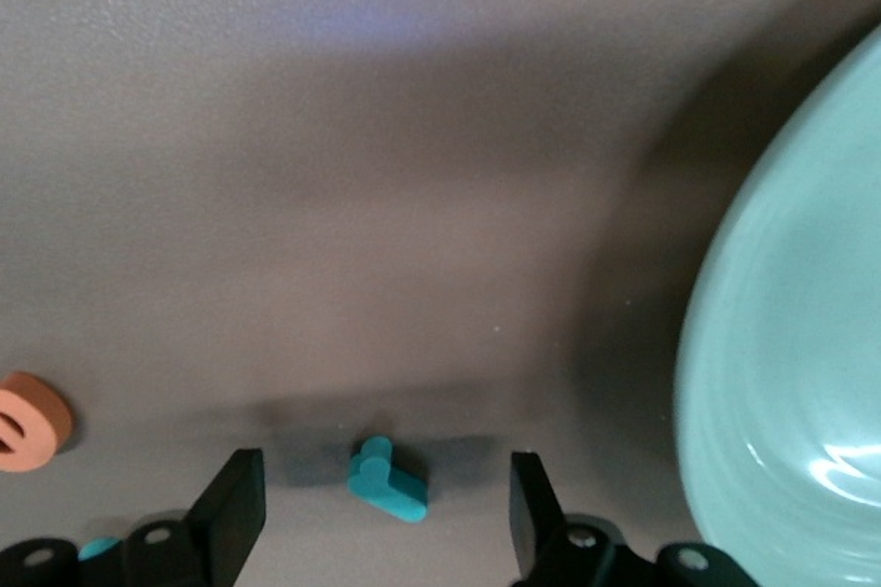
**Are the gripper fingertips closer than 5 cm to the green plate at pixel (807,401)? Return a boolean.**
false

